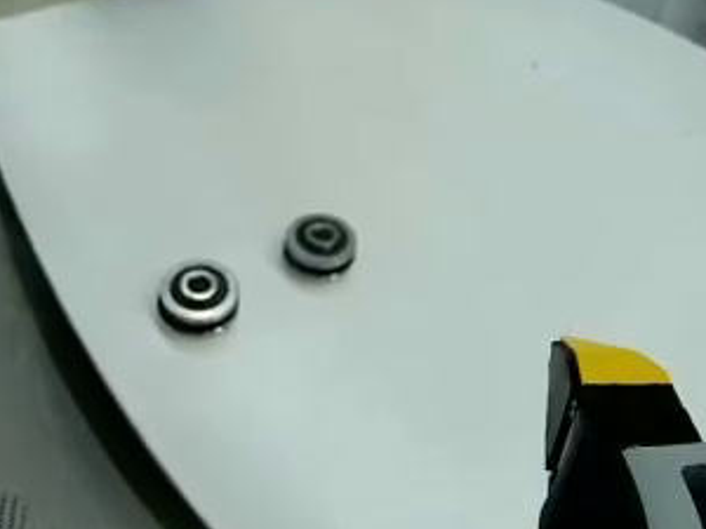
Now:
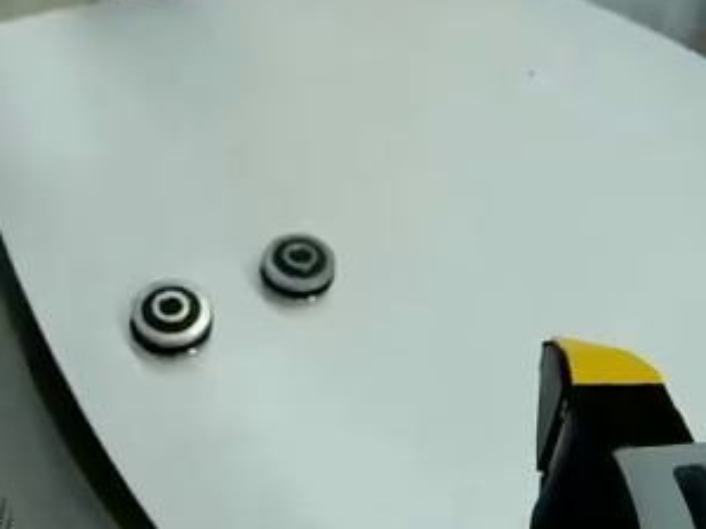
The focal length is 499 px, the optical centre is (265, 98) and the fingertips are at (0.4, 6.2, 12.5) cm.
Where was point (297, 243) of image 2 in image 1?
[319, 222]
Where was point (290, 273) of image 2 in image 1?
[313, 252]
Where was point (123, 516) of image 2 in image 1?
[154, 498]
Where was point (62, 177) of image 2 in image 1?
[76, 165]
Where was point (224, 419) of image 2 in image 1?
[248, 402]
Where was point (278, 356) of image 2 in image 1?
[301, 337]
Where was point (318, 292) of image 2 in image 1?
[341, 270]
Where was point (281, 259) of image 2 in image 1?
[304, 238]
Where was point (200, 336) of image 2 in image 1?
[227, 314]
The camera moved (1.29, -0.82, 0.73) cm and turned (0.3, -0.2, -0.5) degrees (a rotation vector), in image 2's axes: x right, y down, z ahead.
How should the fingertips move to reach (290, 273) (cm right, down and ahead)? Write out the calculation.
Match in image 1: (313, 252)
Lens distortion: small
Corrected for the turn = (313, 252) rotated by (-0.3, 0.2, 0.5) degrees = (313, 255)
Disparity in x = 313 - 290 = 23 px
Pixels from centre = 313 - 265 = 48 px
Depth = (focal length × move right - pixels from centre × move ahead) / disparity = (499 × 1.29 - 48 × 0.73) / 23 = (643.71 - 35.04) / 23 = 608.67 / 23 = 26.5 cm
Right of the camera ≈ 1.4 cm
Down from the camera ≈ 9.7 cm
Offset = (right, down, depth) - fingertips = (1.4, 9.7, 26.5) - (0.4, 6.2, 12.5) = (1.0, 3.5, 14.0) cm
Would the fingertips close on that exact spot? no
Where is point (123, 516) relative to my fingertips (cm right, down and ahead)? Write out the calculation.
Match in image 1: (154, 498)
Lens distortion: too large to triangulate
Depth by eye ≈ 16.6 cm
Right of the camera ≈ -6.6 cm
Down from the camera ≈ 19.6 cm
Offset = (right, down, depth) - fingertips = (-6.6, 19.6, 16.6) - (0.4, 6.2, 12.5) = (-7.0, 13.4, 4.1) cm
Would the fingertips close on that exact spot? no
